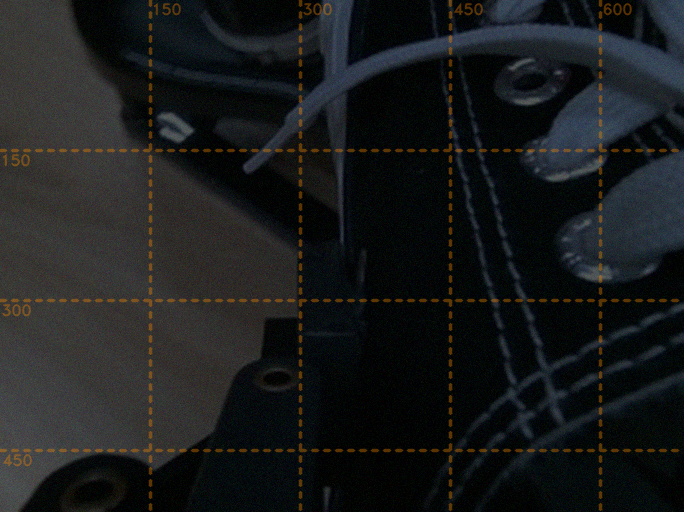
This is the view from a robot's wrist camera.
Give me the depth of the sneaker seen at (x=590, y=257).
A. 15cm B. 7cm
B
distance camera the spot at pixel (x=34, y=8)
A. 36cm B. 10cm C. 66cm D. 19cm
A
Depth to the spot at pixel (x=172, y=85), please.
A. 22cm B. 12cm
A
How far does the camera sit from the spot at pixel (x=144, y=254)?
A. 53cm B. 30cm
B
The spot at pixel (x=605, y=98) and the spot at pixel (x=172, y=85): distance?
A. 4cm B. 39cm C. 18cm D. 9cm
C
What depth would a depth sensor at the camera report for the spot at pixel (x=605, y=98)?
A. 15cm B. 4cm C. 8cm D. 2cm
C
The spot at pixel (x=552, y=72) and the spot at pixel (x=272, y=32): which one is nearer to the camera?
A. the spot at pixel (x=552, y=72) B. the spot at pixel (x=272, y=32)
A
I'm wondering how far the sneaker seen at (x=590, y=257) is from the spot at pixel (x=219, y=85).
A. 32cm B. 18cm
B
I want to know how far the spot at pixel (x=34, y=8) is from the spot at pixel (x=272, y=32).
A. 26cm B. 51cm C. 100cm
A
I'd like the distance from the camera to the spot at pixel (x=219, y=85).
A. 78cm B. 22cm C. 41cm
B
